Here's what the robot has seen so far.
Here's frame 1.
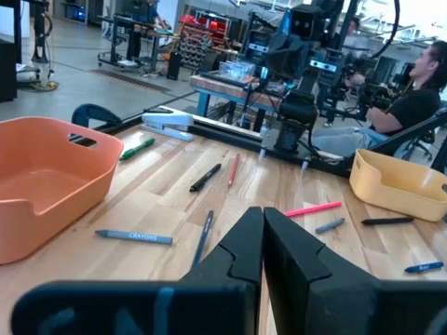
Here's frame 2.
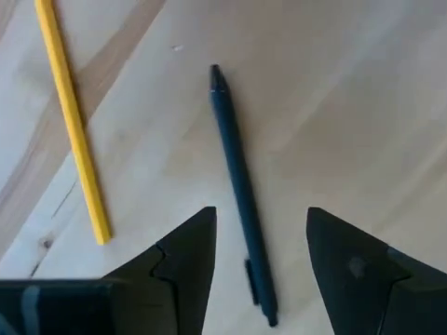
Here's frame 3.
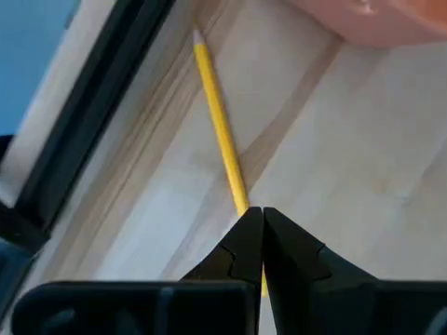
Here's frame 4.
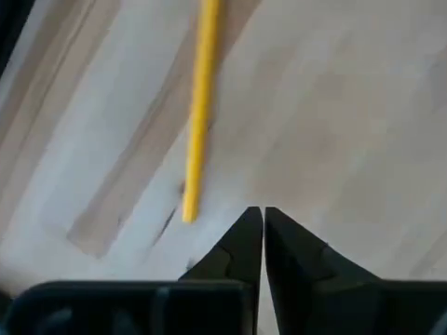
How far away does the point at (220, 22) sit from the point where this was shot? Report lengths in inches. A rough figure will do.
6
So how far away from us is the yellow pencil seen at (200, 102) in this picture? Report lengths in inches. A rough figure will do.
6
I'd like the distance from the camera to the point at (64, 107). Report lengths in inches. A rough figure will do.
6
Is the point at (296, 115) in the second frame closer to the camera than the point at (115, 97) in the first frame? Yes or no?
Yes
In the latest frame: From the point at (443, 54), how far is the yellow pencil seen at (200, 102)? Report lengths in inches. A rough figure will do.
5
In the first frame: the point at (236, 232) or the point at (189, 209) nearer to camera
point at (236, 232)
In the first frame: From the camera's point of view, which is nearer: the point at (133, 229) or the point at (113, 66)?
point at (133, 229)
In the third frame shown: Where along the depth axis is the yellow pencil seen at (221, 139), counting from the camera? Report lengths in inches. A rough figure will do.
7
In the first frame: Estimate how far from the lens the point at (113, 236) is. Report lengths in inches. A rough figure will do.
14
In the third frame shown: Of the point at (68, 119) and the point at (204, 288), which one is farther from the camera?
point at (68, 119)
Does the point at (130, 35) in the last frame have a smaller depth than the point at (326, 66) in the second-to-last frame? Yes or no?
Yes
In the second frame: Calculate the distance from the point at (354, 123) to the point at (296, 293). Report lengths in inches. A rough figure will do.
4
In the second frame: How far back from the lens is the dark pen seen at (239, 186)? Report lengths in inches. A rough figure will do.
6
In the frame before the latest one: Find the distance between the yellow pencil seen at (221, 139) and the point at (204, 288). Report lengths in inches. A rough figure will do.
6
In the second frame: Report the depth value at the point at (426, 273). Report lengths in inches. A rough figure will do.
2
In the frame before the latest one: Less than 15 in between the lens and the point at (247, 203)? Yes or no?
Yes
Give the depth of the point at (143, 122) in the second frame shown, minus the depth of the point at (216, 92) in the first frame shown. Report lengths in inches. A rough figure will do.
-65
